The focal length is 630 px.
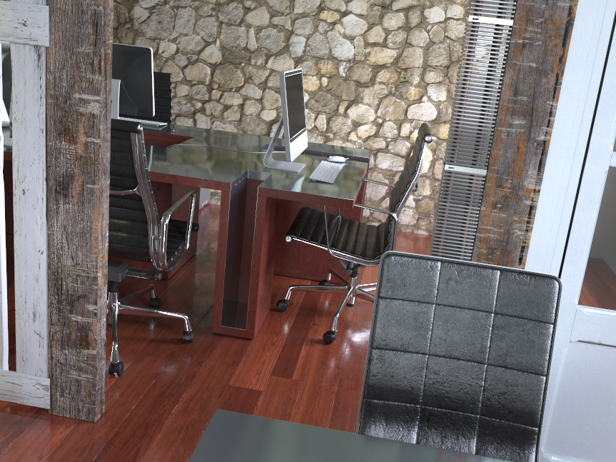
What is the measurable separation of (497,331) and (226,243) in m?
1.59

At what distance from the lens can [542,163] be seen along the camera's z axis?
1.69 metres

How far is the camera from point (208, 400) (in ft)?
8.14

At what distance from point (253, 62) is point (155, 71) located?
77 centimetres

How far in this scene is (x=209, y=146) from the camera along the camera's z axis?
3495 millimetres

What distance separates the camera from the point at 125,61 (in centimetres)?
366

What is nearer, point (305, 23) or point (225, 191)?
point (225, 191)

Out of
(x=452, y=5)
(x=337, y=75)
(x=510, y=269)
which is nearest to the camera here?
(x=510, y=269)

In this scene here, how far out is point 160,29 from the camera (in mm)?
4731

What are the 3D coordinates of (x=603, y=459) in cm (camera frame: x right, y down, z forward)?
(90, 70, 194)

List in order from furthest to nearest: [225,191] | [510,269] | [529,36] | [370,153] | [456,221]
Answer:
[370,153] → [225,191] → [456,221] → [529,36] → [510,269]

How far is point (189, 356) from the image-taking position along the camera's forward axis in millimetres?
2779

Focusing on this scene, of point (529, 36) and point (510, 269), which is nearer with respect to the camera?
point (510, 269)

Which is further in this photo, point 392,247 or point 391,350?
point 392,247

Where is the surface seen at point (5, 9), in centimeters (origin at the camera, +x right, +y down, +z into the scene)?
(-91, -67, 191)

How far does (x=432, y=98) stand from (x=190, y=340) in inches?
104

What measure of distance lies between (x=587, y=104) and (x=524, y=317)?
1.98 feet

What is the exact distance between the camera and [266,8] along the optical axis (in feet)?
15.0

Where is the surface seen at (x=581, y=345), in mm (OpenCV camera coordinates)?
(802, 334, 1847)

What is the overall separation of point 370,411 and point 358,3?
356 centimetres

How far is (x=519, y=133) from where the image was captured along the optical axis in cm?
168

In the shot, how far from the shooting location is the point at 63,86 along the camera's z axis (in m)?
1.95

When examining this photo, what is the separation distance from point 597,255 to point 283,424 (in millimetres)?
1044
